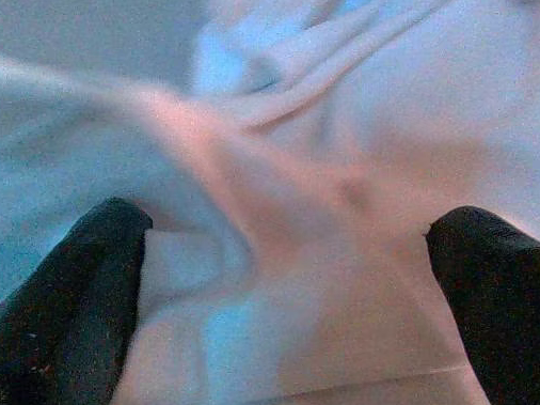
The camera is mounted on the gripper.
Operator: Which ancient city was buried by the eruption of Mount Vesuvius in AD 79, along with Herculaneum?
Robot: Pompeii
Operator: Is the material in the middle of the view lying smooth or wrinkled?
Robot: It is wrinkled, with loose folds running across it.
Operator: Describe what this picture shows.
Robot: Two dark gripper fingers reach in from the lower left and right over a rumpled, pale cloth lit with bluish and pinkish tones.
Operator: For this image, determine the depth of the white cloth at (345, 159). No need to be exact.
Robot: About 103 mm.
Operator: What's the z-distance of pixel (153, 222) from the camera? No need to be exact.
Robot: Pixel (153, 222) sits about 89 mm away.
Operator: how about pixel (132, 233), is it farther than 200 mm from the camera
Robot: No.
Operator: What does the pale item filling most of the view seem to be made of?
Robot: Soft fabric
